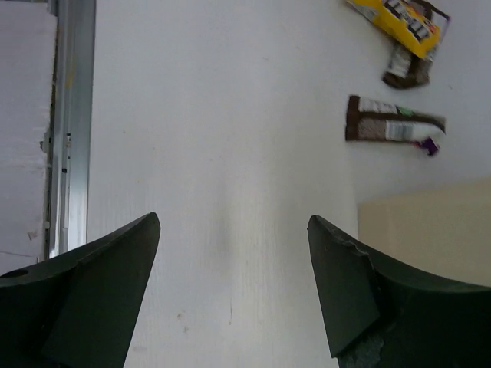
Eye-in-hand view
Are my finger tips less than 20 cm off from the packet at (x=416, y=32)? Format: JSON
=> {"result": false}
